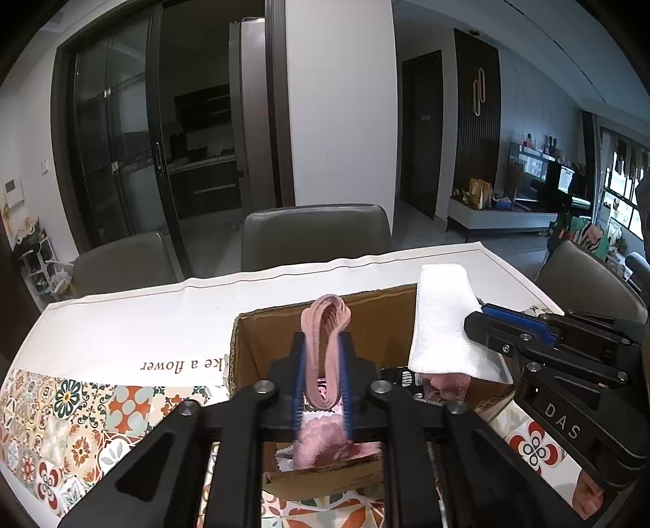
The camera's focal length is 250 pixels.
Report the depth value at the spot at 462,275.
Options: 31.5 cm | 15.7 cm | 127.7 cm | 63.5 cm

15.7 cm

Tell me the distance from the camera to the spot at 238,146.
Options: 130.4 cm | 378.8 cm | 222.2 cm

130.4 cm

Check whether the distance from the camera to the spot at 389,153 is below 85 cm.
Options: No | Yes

No

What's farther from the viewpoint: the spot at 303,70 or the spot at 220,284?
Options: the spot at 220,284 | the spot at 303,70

the spot at 303,70

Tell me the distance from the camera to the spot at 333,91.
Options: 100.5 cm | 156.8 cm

100.5 cm

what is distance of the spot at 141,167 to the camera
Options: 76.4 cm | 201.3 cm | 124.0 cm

124.0 cm

